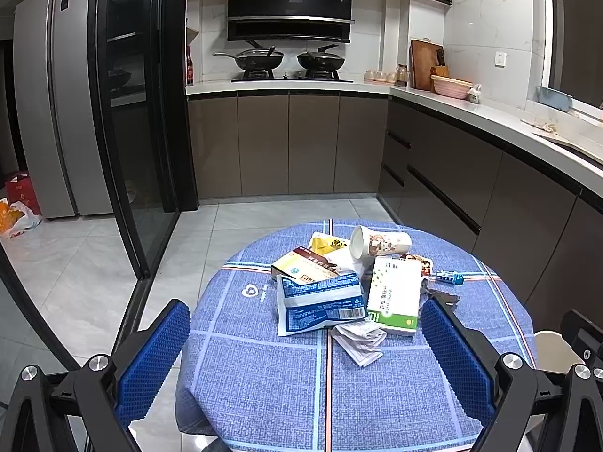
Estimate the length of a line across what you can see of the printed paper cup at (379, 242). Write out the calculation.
True span ≈ 9.8 cm
Endpoints: (350, 242), (411, 242)
Span in the image = 411 − 350 = 61 px
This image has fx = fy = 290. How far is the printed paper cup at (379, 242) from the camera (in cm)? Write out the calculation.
Depth = focal length × true span ÷ span in the image = 290 × 9.8 ÷ 61 = 46.6 cm
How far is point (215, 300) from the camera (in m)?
0.411
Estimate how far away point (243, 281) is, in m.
0.450
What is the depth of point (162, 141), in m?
1.445
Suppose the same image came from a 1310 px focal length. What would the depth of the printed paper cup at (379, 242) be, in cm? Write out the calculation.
Depth = focal length × true span ÷ span in the image = 1310 × 9.8 ÷ 61 = 210.5 cm
